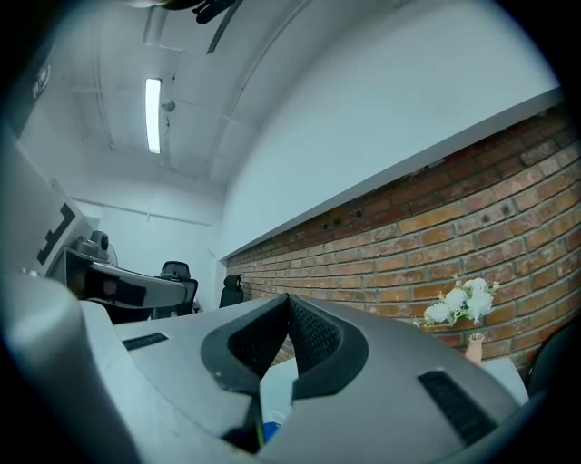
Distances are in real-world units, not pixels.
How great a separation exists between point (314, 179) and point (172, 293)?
2.121 ft

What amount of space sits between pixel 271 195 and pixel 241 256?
109.4 cm

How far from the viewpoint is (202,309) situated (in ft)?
6.572

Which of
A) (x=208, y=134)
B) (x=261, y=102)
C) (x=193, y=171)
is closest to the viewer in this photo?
(x=261, y=102)

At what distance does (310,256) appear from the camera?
767 mm

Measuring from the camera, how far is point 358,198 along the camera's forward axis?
1.909 feet

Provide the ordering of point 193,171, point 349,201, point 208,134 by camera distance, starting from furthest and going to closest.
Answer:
point 193,171 > point 208,134 > point 349,201

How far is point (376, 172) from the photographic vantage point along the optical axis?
389 millimetres

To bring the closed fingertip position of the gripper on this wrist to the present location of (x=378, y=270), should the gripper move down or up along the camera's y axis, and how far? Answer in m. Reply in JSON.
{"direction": "down", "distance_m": 0.108}

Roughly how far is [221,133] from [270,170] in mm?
1607

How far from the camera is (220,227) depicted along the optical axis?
2647 mm

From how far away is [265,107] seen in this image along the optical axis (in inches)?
56.53

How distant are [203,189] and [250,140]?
1.534m

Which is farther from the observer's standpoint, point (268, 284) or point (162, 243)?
point (162, 243)

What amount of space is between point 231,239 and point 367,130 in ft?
5.868

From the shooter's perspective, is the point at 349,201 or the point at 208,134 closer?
the point at 349,201

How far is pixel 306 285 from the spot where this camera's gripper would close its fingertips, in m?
0.704

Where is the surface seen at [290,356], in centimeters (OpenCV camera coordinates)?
(0.3, 84.9, 71.3)

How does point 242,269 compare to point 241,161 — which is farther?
point 241,161

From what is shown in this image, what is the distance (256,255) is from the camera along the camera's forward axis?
4.446 ft

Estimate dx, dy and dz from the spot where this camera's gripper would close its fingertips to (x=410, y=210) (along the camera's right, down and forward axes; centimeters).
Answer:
(43.8, -11.8, 29.1)

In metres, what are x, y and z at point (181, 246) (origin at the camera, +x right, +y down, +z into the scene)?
(-2.001, 0.334, 2.114)

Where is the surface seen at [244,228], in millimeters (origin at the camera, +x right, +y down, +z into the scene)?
(-461, 1, 1340)

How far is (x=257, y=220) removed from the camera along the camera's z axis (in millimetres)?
1106

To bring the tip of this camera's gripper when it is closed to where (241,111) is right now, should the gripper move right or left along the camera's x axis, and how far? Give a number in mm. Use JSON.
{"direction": "left", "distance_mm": 652}

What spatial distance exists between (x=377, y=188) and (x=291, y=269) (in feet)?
2.204

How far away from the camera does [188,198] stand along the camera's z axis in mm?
2394
